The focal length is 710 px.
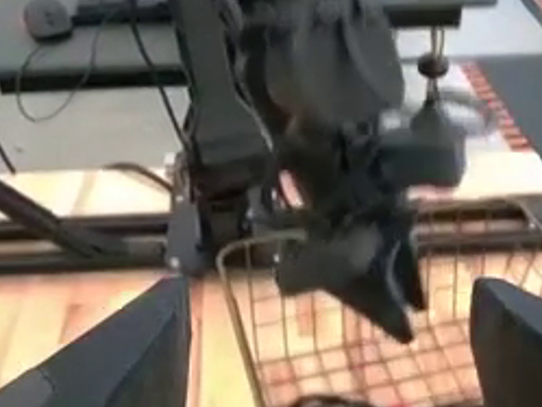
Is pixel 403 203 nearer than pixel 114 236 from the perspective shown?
Yes

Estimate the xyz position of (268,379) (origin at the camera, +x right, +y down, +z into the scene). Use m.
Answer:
(-0.002, 0.160, 0.650)

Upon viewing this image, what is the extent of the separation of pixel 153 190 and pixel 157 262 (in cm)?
13.3

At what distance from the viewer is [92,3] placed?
1099 millimetres

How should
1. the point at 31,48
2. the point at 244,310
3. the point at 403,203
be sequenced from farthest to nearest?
the point at 31,48
the point at 244,310
the point at 403,203

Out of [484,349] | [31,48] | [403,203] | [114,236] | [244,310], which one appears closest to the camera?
[484,349]

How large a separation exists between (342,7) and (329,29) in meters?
0.014

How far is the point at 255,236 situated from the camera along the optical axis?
0.728 meters

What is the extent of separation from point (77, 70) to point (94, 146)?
135.7 cm

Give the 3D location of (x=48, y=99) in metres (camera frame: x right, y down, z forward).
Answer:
(-0.315, -0.149, 1.006)

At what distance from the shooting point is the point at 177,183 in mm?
842

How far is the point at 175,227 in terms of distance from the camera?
0.774 metres

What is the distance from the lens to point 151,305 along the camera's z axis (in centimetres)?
9.4

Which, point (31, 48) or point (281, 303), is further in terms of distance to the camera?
point (31, 48)

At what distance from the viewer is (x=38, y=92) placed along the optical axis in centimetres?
100.3

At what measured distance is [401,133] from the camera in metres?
0.438

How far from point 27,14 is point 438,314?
0.765 meters

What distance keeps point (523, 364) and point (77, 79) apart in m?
0.978

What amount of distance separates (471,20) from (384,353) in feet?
9.519

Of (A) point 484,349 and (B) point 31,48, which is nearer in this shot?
(A) point 484,349

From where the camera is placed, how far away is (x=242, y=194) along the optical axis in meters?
0.728

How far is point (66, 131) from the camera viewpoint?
238.4 centimetres

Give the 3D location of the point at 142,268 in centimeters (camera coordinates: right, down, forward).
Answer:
(-13.7, 6.9, 76.2)
